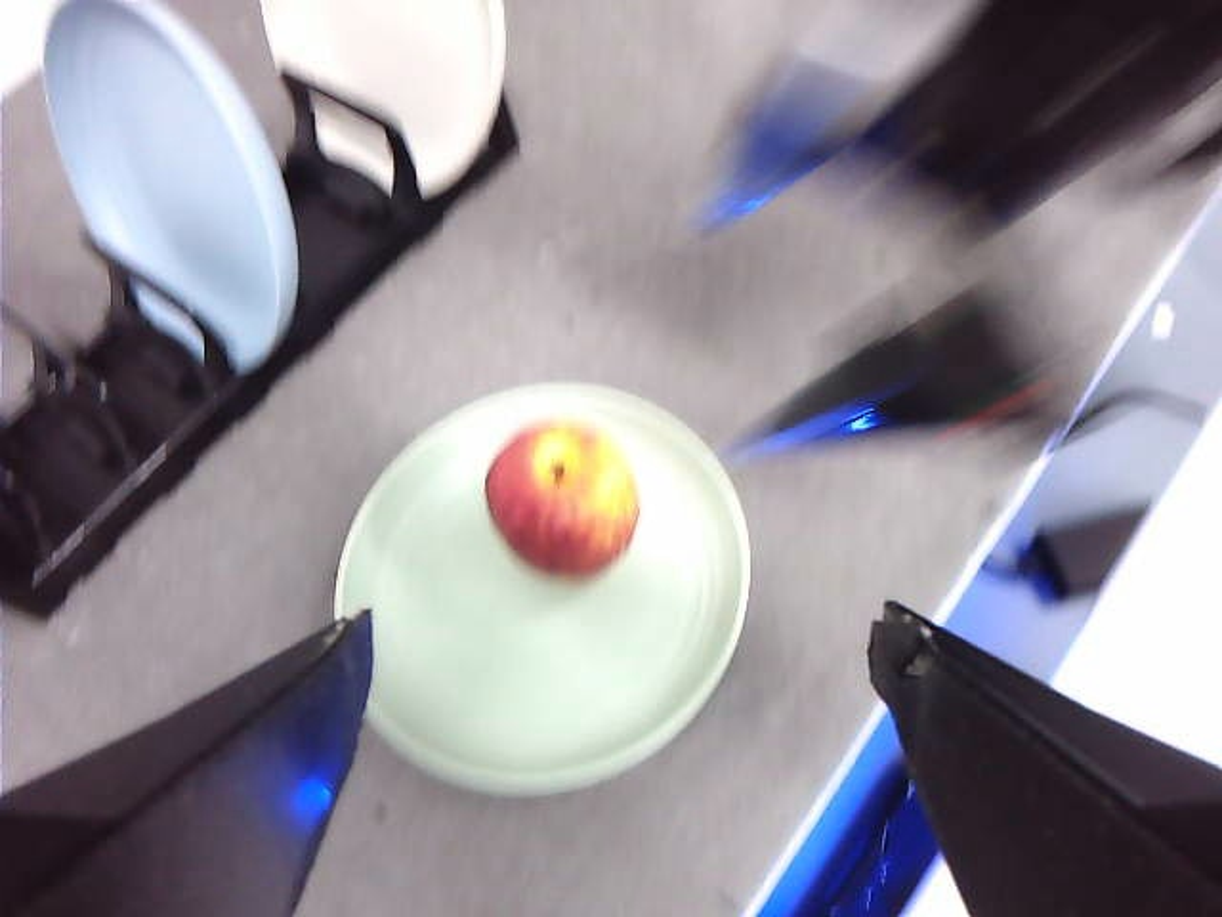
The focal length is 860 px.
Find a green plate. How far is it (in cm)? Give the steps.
Pixel: (478, 705)
Edges: (488, 395), (604, 777)
Size in the image = sqrt((604 - 488)^2 + (777 - 395)^2) = 399 px
Actual size ≈ 20.6 cm
Depth = focal length * actual size / size in the image = 860 * 20.6 / 399 = 44.4 cm
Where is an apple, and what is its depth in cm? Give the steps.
Pixel: (564, 497)
Edges: (510, 440), (622, 552)
Size in the image = sqrt((622 - 510)^2 + (552 - 440)^2) = 158 px
Actual size ≈ 7.4 cm
Depth = focal length * actual size / size in the image = 860 * 7.4 / 158 = 40.3 cm
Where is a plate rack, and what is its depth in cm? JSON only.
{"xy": [113, 476], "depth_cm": 49.4}
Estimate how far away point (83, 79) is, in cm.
46.3
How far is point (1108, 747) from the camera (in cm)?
8.8
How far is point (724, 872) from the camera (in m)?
0.374
